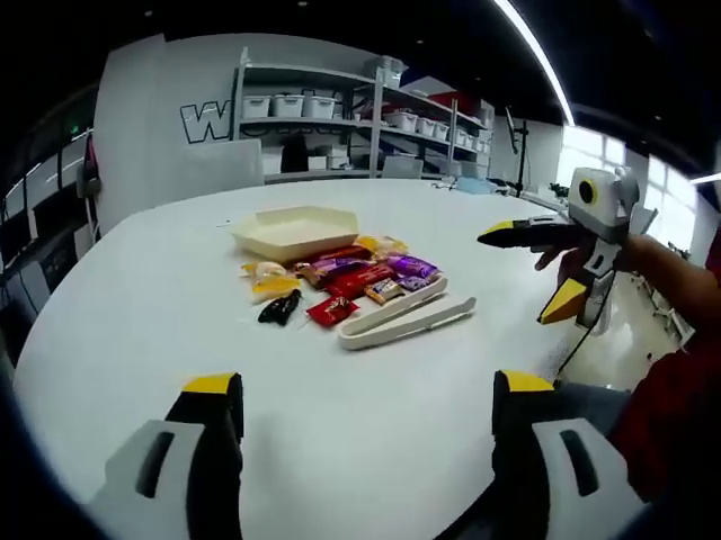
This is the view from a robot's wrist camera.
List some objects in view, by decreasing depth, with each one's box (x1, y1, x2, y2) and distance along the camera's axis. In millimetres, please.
1. grey metal shelf: [381, 126, 478, 154]; 3179 mm
2. white storage bin: [455, 128, 468, 147]; 3122 mm
3. white storage bin: [434, 123, 449, 141]; 2839 mm
4. white storage bin: [416, 117, 436, 137]; 2612 mm
5. white chair: [382, 155, 424, 179]; 2486 mm
6. white storage bin: [385, 111, 418, 133]; 2431 mm
7. grey metal shelf: [265, 170, 371, 184]; 2148 mm
8. white storage bin: [303, 96, 336, 119]; 1869 mm
9. white storage bin: [274, 94, 304, 118]; 1724 mm
10. white storage bin: [241, 96, 270, 118]; 1531 mm
11. white chair: [172, 138, 264, 200]; 912 mm
12. beige hexagonal tray: [230, 206, 358, 263]; 396 mm
13. purple candy packet: [385, 255, 439, 278]; 293 mm
14. purple candy packet: [397, 276, 433, 292]; 262 mm
15. yellow candy packet: [241, 262, 301, 304]; 236 mm
16. beige plastic tongs: [339, 277, 477, 350]; 226 mm
17. red candy packet: [306, 297, 358, 327]; 208 mm
18. black candy packet: [258, 289, 301, 326]; 203 mm

